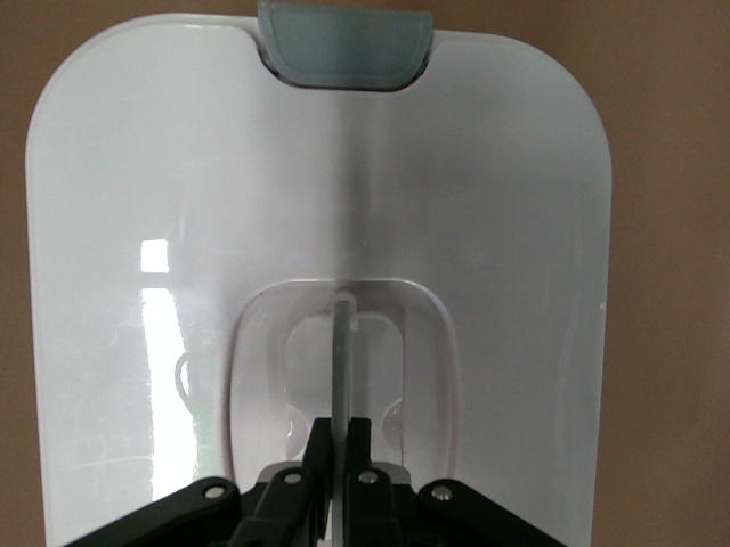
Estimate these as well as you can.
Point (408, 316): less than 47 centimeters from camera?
yes
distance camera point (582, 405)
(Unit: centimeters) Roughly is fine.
21 centimeters
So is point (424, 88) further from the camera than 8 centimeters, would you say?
yes
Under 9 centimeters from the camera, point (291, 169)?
no
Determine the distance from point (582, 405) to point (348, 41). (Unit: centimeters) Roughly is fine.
20 centimeters
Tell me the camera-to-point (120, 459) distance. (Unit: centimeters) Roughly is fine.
19 centimeters
